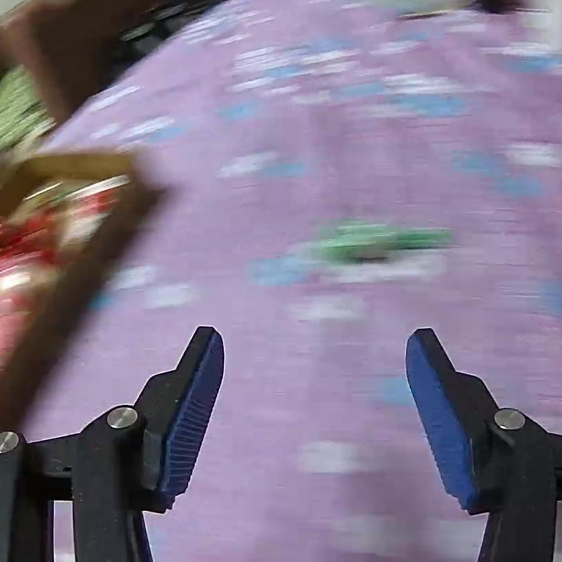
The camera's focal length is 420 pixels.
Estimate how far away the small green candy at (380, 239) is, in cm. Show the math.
True size ~ 8.1 cm
Edge pixels: (317, 244), (451, 234)
Size in the image = sqrt((451 - 317)**2 + (244 - 234)**2) = 134 px
Distance = focal length * true size / size in the image = 420 * 8.1 / 134 = 25.4 cm
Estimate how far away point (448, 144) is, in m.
0.29
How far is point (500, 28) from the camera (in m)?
0.41
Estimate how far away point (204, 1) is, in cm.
152.6
